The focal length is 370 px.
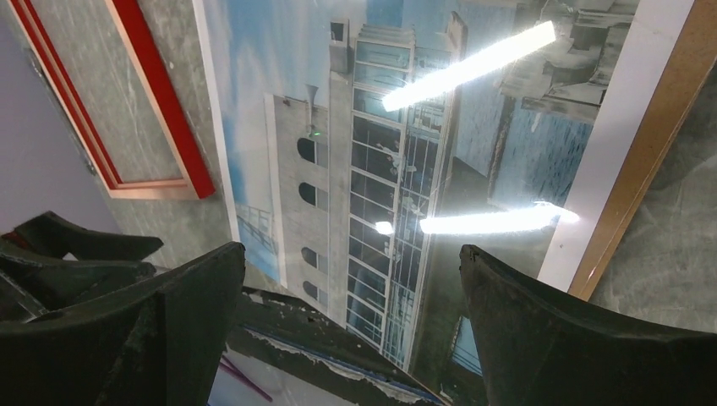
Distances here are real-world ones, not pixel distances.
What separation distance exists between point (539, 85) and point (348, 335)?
0.277 metres

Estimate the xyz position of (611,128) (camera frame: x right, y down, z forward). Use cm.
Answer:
(9.5, -2.8, 14.0)

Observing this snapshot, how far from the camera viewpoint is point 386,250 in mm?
246

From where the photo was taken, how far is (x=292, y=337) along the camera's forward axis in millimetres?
432

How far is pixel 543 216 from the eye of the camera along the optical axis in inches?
6.71

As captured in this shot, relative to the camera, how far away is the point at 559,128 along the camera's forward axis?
152mm

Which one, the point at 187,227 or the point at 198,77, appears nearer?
the point at 198,77

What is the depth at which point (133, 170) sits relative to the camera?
54.0 cm

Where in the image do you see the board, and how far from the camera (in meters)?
(650, 161), 0.136 meters

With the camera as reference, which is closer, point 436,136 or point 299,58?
point 436,136

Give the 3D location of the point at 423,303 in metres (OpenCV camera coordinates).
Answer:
(0.038, 0.067, 0.242)

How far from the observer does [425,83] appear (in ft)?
0.600

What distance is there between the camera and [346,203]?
25.5 centimetres

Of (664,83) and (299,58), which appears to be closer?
(664,83)

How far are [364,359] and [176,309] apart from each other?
287mm

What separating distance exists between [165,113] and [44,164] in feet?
1.727

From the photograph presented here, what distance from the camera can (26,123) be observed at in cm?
67.3

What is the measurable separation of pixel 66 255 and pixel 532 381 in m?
0.483
